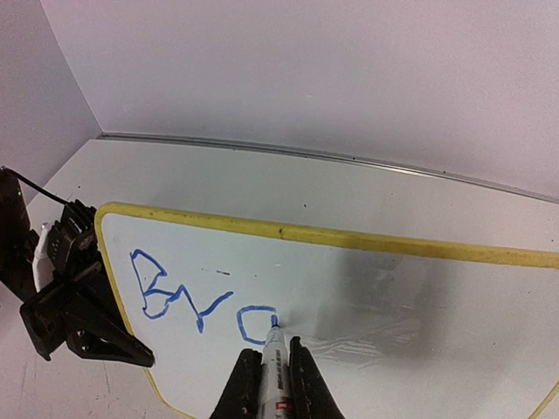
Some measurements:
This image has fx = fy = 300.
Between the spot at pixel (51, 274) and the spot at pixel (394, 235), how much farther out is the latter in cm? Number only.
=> 16.7
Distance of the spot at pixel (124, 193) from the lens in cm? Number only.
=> 51.0
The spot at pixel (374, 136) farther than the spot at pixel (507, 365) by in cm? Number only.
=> 33.8
